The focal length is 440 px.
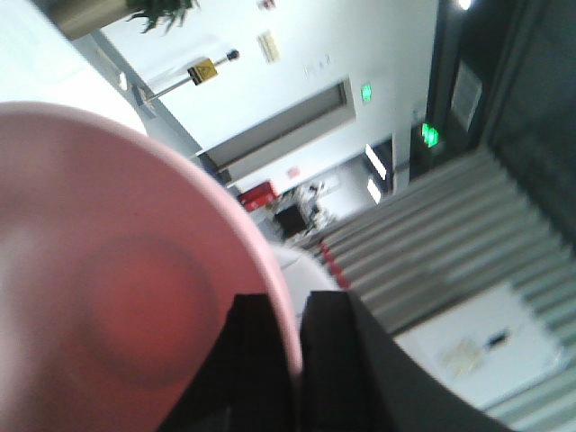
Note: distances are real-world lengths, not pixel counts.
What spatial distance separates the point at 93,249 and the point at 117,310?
0.02 metres

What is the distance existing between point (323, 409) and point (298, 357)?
14 millimetres

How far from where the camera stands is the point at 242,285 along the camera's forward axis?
0.14 metres

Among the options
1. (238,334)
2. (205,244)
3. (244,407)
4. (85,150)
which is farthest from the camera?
(205,244)

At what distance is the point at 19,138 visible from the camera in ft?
0.38

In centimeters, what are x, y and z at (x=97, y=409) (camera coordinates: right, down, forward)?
(-6.6, 7.1, 15.7)

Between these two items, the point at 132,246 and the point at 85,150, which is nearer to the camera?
the point at 85,150

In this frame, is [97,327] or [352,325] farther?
[97,327]

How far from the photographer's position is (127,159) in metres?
0.12

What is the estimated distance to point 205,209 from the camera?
133mm

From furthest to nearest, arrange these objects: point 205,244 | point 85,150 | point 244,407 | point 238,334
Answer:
1. point 205,244
2. point 85,150
3. point 238,334
4. point 244,407

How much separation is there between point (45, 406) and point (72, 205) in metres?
0.07

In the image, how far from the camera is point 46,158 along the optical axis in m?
0.12

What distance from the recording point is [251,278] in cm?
13.9

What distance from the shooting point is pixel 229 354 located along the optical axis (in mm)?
86

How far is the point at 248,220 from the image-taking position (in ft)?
0.37

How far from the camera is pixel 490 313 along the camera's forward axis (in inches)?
105.68

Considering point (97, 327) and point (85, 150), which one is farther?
point (97, 327)

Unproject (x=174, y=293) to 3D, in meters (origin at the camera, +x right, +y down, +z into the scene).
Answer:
(-0.039, 0.031, 0.157)

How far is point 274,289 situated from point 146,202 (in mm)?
66

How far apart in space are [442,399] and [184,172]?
0.07 meters

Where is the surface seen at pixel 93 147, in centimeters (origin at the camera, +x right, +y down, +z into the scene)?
(-5.2, -1.6, 12.1)
